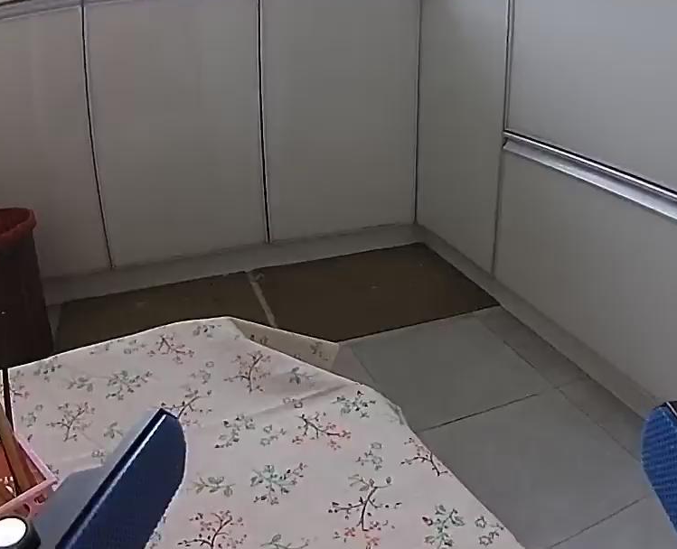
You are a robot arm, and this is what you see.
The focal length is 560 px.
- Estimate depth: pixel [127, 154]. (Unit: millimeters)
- 1196 mm.
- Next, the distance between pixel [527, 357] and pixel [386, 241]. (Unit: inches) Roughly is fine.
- 23 in.
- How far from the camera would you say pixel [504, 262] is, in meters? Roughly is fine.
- 1.12 m.
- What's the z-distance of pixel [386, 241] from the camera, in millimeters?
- 1520 mm.
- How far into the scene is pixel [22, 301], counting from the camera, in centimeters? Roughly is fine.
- 101 cm.
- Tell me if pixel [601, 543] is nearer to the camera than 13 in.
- No.
